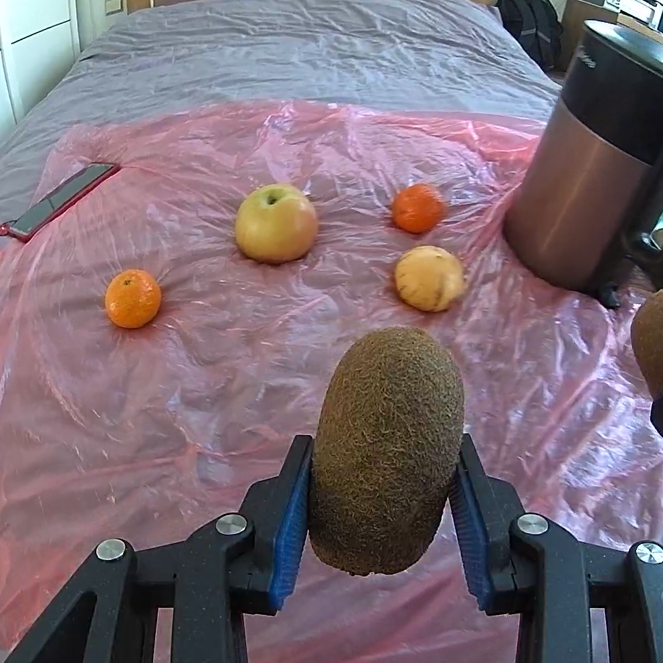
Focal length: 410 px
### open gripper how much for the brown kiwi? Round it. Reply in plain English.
The width of the brown kiwi is 0.04 m.

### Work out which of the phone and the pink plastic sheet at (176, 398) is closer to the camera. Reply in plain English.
Comparing the phone with the pink plastic sheet, the nearer to the camera is the pink plastic sheet.

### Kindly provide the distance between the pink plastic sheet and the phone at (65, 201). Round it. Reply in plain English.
From the pink plastic sheet to the phone it is 0.35 m.

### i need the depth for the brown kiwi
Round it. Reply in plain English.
From where the picture was taken, the brown kiwi is about 0.09 m away.

